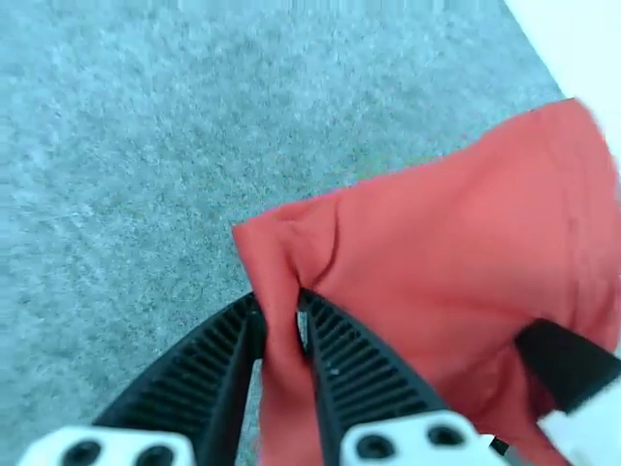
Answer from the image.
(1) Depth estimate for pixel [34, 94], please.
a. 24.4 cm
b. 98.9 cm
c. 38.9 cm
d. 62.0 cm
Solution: a. 24.4 cm
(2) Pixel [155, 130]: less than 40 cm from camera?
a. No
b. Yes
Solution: b. Yes
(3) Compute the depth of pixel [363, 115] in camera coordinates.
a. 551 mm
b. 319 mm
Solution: b. 319 mm
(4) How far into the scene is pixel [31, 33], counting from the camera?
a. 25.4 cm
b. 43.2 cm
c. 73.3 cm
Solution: a. 25.4 cm
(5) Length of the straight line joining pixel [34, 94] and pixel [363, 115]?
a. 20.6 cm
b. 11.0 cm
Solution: a. 20.6 cm
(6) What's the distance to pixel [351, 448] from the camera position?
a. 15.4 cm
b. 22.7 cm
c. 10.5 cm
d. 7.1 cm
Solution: d. 7.1 cm
